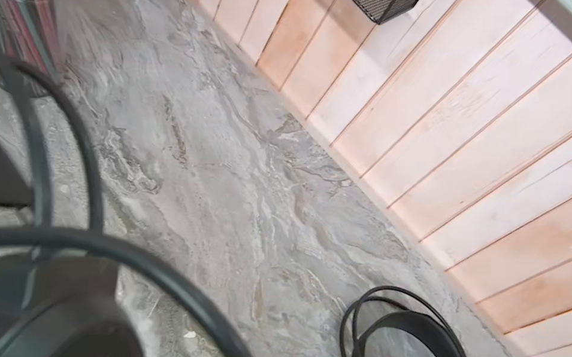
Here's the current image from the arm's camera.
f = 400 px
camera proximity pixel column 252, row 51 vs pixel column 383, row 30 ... Pixel column 383, row 30.
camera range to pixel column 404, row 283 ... 25 inches.
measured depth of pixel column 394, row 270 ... 25 inches.
